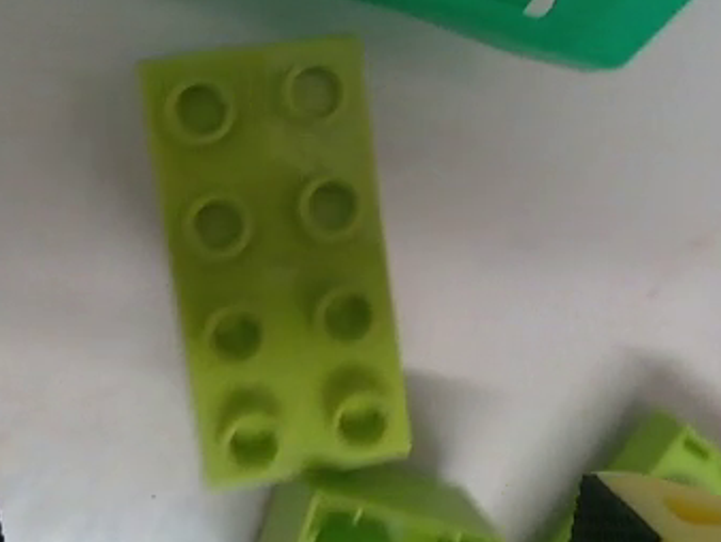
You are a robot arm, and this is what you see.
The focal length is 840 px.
Question: Give me the range from the camera to the surface at (99, 374). Tell me briefly.
Answer: Maybe 13.6 cm.

Question: What distance separates the surface at (212, 340) from the camera? Tell me briefly.
Answer: Roughly 11.8 cm.

Question: Estimate the distance from the camera to the surface at (289, 90). Tell me briefly.
Answer: Roughly 11.4 cm.

Question: Does the gap between the lens and the surface at (596, 161) exceed 20 cm? Answer yes or no.
Answer: No.

Question: Compute the norm of the vector from the surface at (327, 220) to the surface at (596, 161). Tell me briefly.
Answer: Approximately 5.5 cm.

